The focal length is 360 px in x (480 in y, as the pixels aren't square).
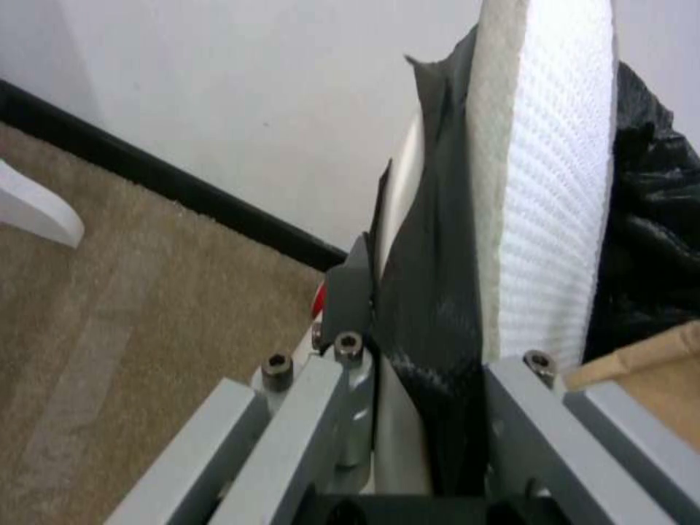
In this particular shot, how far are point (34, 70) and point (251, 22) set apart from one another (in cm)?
28.4

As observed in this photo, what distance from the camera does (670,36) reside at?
1.168 feet

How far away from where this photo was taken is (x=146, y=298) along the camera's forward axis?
470mm

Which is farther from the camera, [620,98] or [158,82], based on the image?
[158,82]

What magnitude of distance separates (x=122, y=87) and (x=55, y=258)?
7.05 inches

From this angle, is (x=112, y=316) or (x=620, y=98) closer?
(x=620, y=98)

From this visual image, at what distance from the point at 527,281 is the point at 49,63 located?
0.547 meters

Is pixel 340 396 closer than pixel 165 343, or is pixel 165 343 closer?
pixel 340 396

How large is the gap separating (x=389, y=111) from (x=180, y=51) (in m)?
0.247

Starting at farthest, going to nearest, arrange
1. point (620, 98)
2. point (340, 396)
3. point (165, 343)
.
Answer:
point (165, 343) → point (620, 98) → point (340, 396)

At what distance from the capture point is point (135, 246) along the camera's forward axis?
1.597ft

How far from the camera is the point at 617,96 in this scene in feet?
0.507

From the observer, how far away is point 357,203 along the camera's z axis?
0.529 m

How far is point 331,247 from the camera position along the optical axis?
59.1 centimetres

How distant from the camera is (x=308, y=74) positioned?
0.410 metres

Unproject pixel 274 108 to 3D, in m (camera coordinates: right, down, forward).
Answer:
(-0.092, -0.141, 0.440)

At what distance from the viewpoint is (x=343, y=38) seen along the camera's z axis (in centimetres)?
38.1

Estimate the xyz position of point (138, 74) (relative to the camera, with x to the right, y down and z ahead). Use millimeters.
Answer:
(-252, -167, 425)

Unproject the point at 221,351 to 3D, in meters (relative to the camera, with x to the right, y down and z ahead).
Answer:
(-0.177, 0.094, 0.492)

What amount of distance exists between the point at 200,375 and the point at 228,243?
0.161 m

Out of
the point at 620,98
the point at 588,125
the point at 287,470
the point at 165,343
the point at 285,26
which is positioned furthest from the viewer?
the point at 165,343

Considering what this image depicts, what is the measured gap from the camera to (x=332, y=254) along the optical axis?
1.960 feet

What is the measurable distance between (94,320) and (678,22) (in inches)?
26.79
